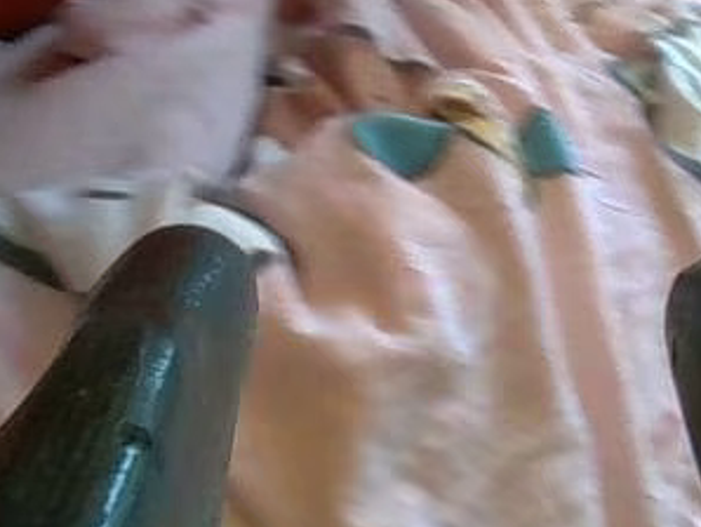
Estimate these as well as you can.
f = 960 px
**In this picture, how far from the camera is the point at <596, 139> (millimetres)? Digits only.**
453

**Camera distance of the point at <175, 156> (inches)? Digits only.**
15.5

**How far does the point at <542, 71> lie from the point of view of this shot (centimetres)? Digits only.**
49.9

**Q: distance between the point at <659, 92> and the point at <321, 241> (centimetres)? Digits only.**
24.1

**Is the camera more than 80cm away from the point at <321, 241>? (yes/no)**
No.

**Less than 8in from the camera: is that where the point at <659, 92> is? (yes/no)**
No.

